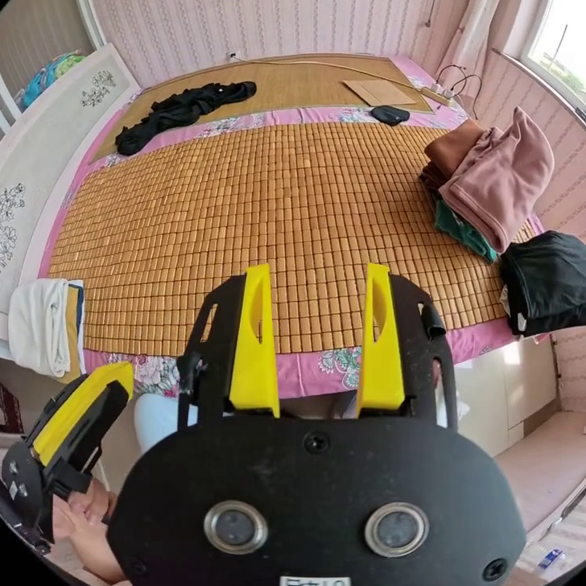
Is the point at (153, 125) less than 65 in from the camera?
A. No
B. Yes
B
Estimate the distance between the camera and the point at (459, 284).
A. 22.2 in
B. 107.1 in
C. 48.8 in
A
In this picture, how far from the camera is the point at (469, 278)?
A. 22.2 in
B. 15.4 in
A
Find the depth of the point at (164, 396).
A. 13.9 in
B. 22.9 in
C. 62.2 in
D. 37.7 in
B
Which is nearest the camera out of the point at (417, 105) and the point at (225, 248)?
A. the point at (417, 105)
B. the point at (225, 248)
B
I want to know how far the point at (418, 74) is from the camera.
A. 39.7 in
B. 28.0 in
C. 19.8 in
A
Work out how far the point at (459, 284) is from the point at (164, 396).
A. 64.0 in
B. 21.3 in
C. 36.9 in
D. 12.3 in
C
